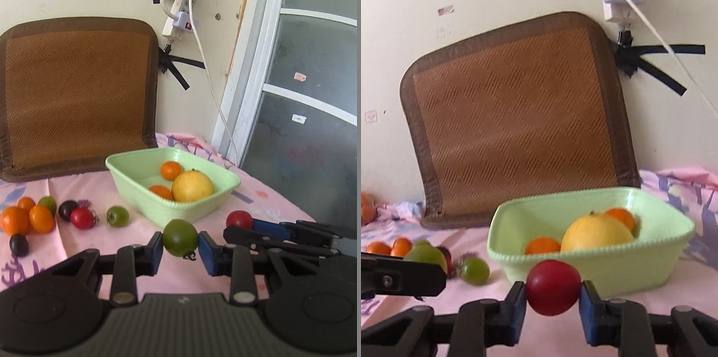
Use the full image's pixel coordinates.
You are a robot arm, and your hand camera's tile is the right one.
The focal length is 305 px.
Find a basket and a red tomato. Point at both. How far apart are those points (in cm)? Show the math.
Basket: at (663, 264), depth: about 23.4 cm
Red tomato: at (552, 287), depth: about 13.8 cm
Difference across the image: about 9.2 cm
Depth difference = 23.4 - 13.8 = 9.6 cm
Total distance = sqrt(difference across the image^2 + depth difference^2) = sqrt(9.2^2 + 9.6^2) = 13.3 cm
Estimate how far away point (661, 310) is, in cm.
21.9
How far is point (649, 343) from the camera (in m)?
0.071
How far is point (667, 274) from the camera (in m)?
0.244
